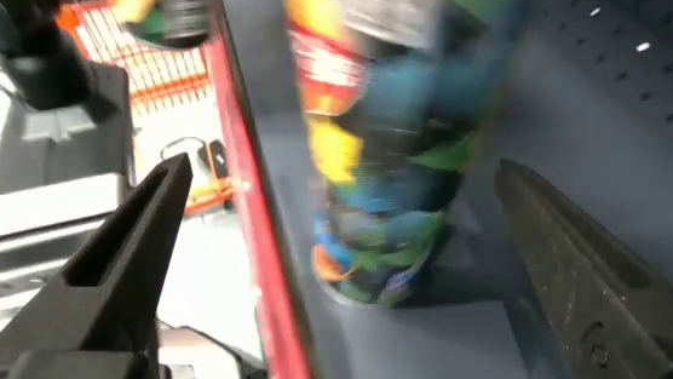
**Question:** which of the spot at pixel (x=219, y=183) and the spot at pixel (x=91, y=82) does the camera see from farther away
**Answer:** The spot at pixel (x=219, y=183).

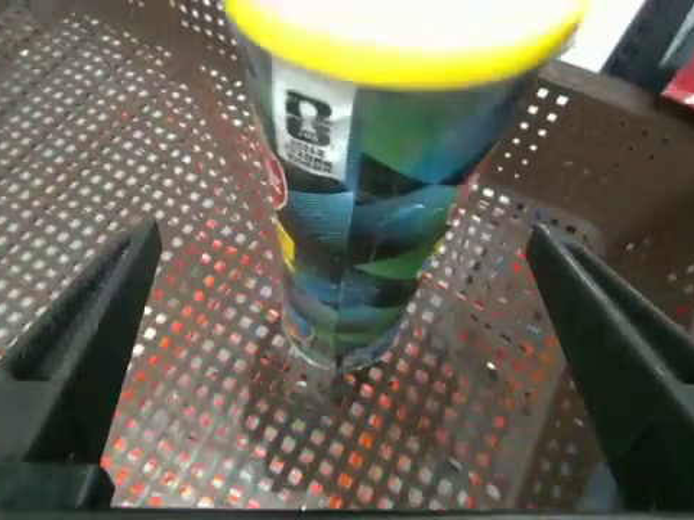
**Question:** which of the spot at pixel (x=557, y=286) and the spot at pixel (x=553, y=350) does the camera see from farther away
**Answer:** The spot at pixel (x=553, y=350).

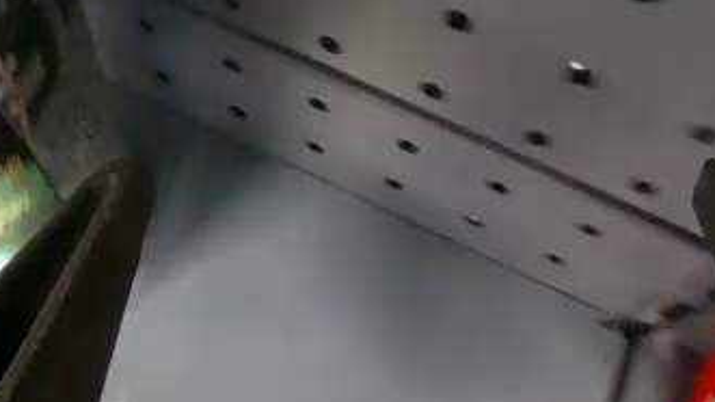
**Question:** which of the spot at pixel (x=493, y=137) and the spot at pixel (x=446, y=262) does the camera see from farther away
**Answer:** The spot at pixel (x=446, y=262).

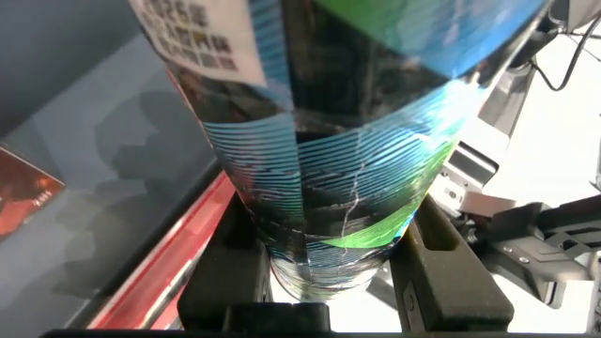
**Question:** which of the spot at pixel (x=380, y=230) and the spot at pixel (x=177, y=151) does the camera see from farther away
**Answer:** The spot at pixel (x=177, y=151).

